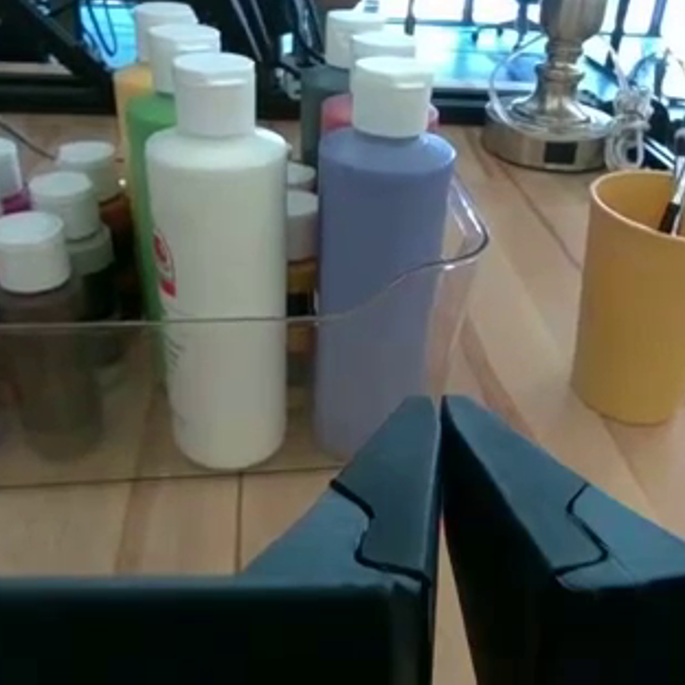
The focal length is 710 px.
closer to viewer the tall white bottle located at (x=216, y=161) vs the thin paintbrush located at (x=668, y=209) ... tall white bottle
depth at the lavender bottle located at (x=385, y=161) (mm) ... 243
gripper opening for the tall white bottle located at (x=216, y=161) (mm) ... 45
